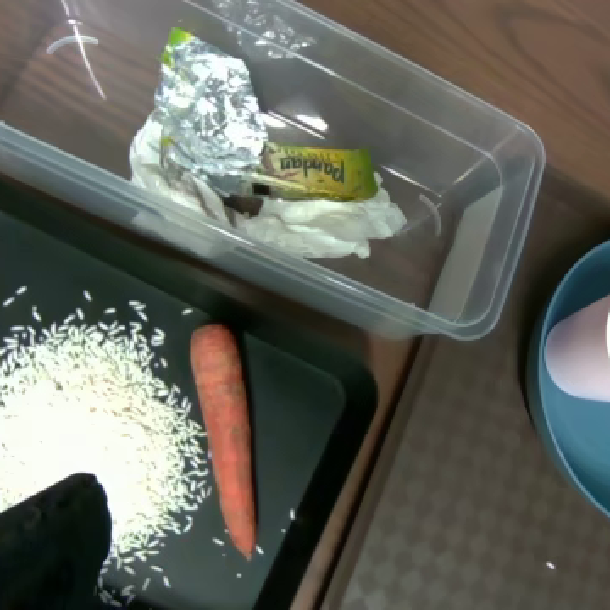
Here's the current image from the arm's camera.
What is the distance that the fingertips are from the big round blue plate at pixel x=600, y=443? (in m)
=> 0.343
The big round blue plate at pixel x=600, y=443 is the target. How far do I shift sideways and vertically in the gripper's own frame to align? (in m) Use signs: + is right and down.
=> 0.169, 0.185
